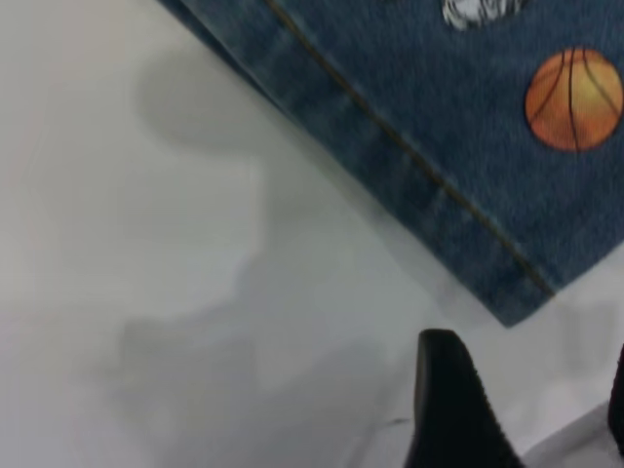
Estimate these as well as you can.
> How far from the camera would you say pixel (419,300) is?
1. 18 centimeters
2. 77 centimeters
3. 38 centimeters
4. 9 centimeters
1
> Tell me how far into the scene pixel (133,178) sits, measured from the camera.
1. 11 centimeters
2. 7 centimeters
3. 16 centimeters
4. 5 centimeters
3
> Compute the depth of pixel (155,232) in camera coordinates.
1. 26 centimeters
2. 17 centimeters
2
> What's the depth to pixel (352,173)?
1. 10 centimeters
2. 26 centimeters
3. 16 centimeters
4. 6 centimeters
3
> Pixel (527,273) — depth?
1. 143 centimeters
2. 17 centimeters
3. 35 centimeters
4. 70 centimeters
2
> does pixel (408,160) sit further than 30 centimeters away from the lens
1. No
2. Yes
1
